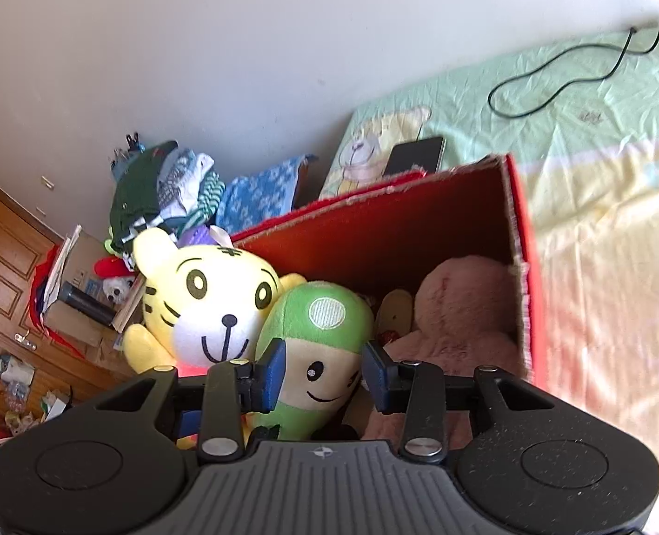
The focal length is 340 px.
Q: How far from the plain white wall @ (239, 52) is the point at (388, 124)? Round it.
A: Around 31 cm
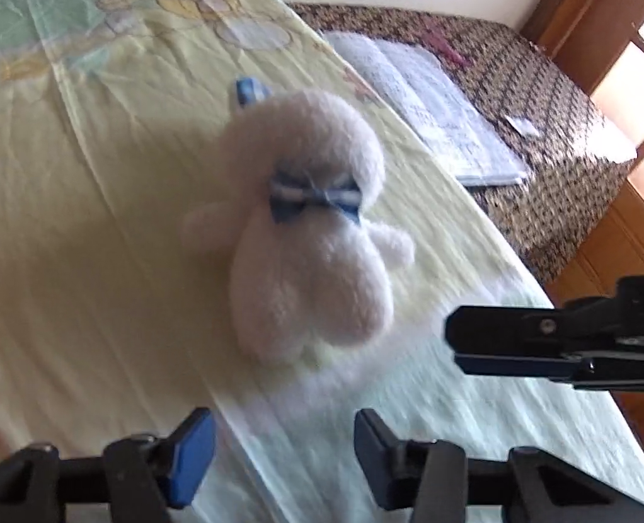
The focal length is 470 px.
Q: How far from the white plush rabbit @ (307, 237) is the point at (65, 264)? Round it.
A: Around 11 cm
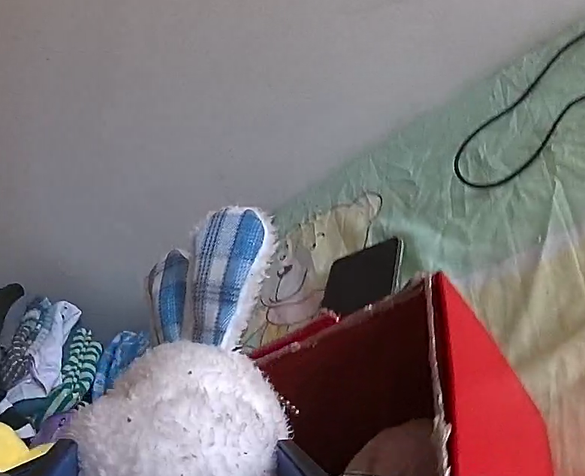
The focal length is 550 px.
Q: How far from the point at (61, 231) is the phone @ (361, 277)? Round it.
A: Around 51 cm
